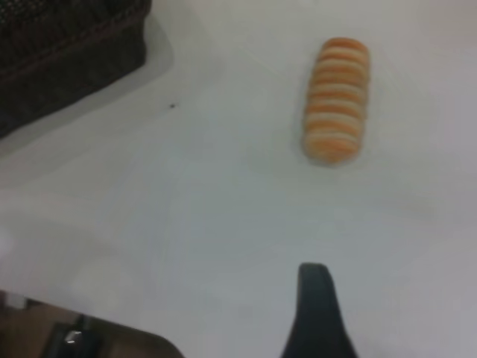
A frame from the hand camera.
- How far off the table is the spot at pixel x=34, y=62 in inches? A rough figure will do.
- 4 inches.
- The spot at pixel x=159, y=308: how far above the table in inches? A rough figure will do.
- 0 inches.
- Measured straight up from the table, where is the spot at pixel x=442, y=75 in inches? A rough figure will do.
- 0 inches.
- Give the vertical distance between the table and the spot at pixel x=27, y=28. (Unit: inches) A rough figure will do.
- 2 inches.
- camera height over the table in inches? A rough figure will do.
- 18 inches.
